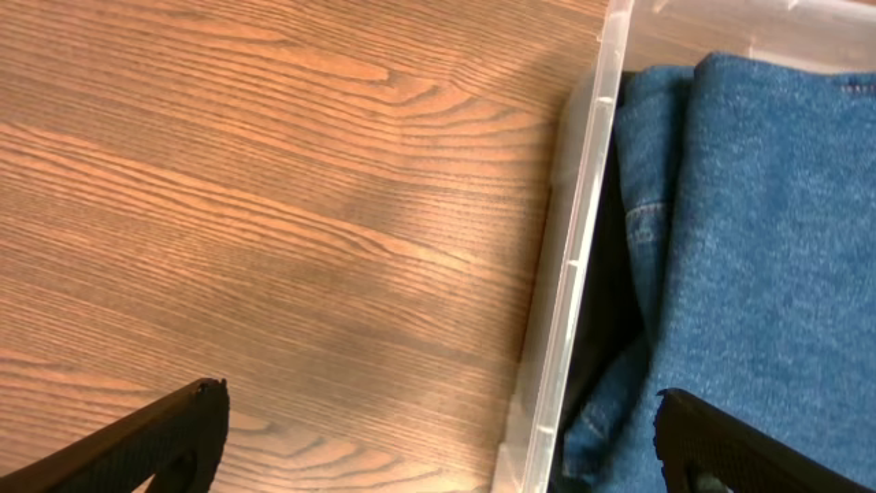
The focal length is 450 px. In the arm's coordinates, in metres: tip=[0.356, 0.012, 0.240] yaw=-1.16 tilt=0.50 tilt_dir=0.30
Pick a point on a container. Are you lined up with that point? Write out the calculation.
Container: pixel (810, 34)
Spot straight below the gripper: (418, 303)
Gap right in the image ≈ 0.212 m
Gap up in the image ≈ 0.159 m
Image right, in the arm's axes = (cos(yaw), sin(yaw)) = (cos(-1.16), sin(-1.16)) = (0.399, -0.917)
Image up, in the arm's axes = (-sin(yaw), cos(yaw)) = (0.917, 0.399)
Move = gap right × image right + gap up × image up = 0.212 × (0.399, -0.917) + 0.159 × (0.917, 0.399) = (0.230, -0.131) m
New position = tip + move = (0.356, 0.012) + (0.230, -0.131) = (0.586, -0.119) m
Length of the move = √(0.230² + (-0.131)²) = 0.265 m
Lined up (within 0.02 m)? 0.265 ≥ 0.02, so no
